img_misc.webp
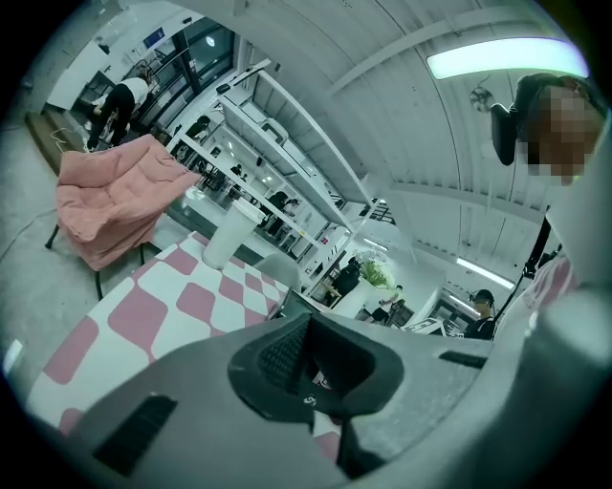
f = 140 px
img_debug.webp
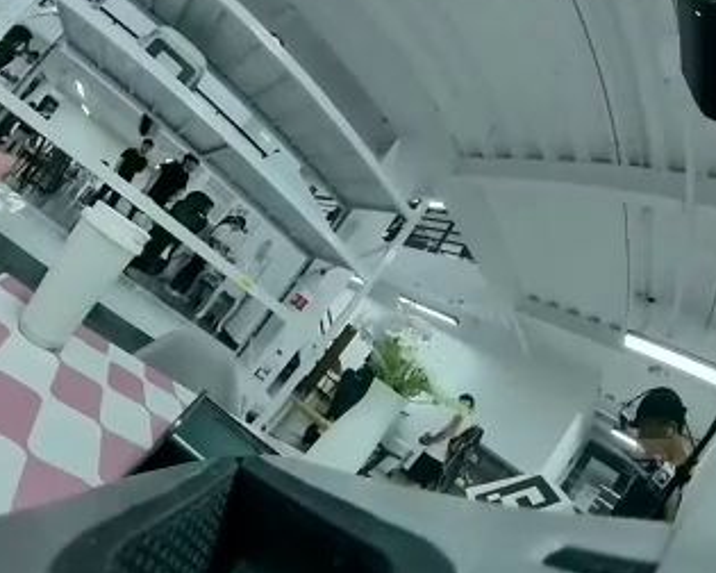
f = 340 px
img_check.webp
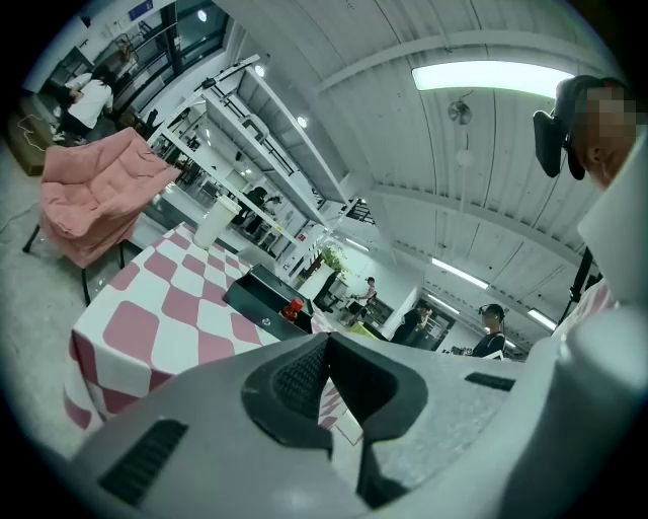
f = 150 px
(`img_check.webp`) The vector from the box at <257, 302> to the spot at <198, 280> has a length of 0.5 feet.
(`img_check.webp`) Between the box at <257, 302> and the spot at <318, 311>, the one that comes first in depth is the box at <257, 302>.
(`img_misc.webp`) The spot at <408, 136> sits 4.7 feet from the camera.
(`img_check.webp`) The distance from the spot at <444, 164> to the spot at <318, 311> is 7.3 feet.
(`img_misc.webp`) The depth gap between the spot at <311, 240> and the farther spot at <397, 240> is 8.2 feet.
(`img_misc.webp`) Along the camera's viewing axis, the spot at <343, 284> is 7.7 feet out.
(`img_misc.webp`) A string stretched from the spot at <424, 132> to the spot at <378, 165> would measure 3.3 feet.
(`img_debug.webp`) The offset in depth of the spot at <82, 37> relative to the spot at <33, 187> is -6.6 feet.
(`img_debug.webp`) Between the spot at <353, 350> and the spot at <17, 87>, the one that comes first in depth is the spot at <17, 87>.
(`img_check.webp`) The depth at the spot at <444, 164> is 4.8 feet.
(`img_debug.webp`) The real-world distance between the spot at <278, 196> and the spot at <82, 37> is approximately 3.7 feet.
